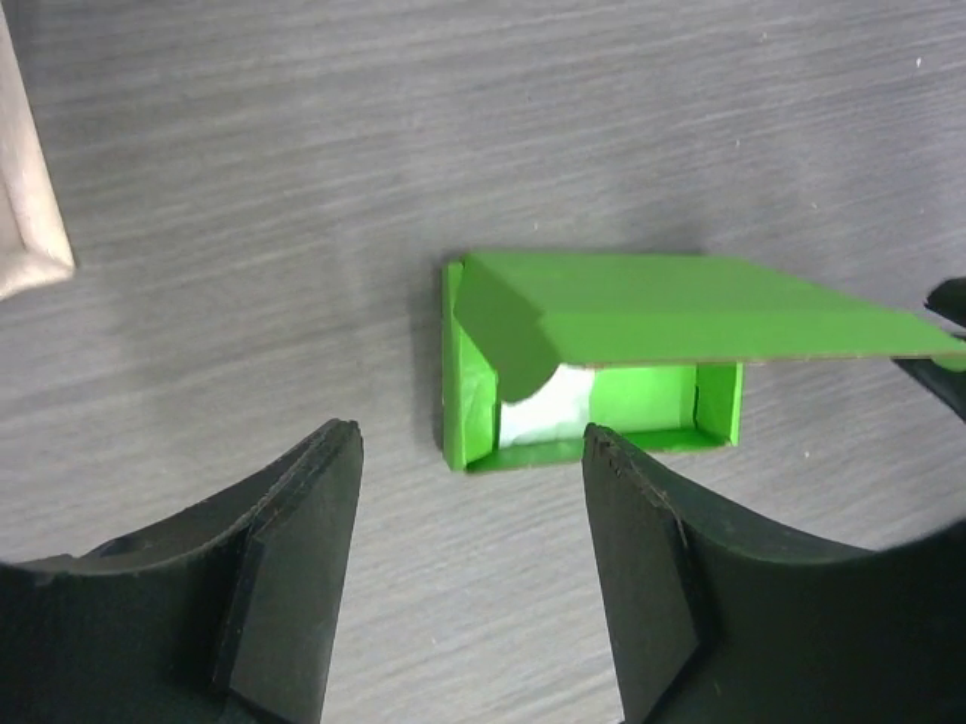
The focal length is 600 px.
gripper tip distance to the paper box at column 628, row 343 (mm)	45
